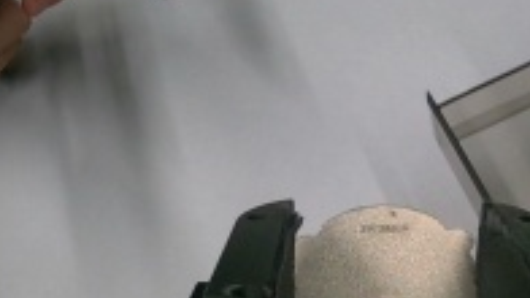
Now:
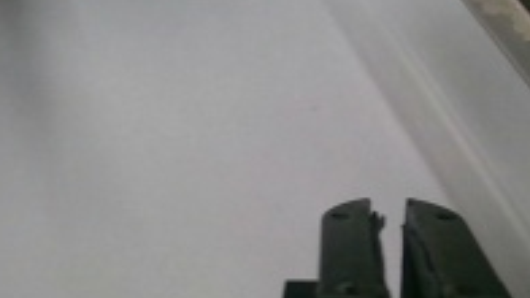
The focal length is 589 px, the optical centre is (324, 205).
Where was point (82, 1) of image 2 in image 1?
[187, 138]
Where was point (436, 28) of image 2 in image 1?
[450, 198]
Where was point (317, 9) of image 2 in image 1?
[364, 171]
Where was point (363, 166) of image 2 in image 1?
out of view
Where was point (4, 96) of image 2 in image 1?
[123, 206]
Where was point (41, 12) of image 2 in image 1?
[155, 142]
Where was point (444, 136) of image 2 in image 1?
hidden
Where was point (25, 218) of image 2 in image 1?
out of view
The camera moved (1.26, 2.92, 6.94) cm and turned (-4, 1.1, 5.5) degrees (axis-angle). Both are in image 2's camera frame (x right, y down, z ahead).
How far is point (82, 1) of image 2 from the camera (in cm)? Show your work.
Match in image 1: (187, 138)
Lens distortion: small
Without the rotation = (187, 138) rotated by (4, -1.1, -5.5) degrees = (166, 110)
Disparity in y = 110 - 1 = 109 px
Pixels from centre = 110 - 205 = -95 px
Depth = (focal length * move down - pixels from centre * move ahead) / disparity = (589 * 2.92 - (-95) * 6.94) / 109 = (1719.88 - (-659.3)) / 109 = 2379.18 / 109 = 21.8 cm
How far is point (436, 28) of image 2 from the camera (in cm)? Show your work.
Match in image 1: (450, 198)
Lens distortion: small
Without the rotation = (450, 198) rotated by (4, -1.1, -5.5) degrees = (435, 145)
Disparity in y = 145 - 28 = 117 px
Pixels from centre = 145 - 205 = -60 px
Depth = (focal length * move down - pixels from centre * move ahead) / disparity = (589 * 2.92 - (-60) * 6.94) / 117 = (1719.88 - (-416.4)) / 117 = 2136.28 / 117 = 18.3 cm
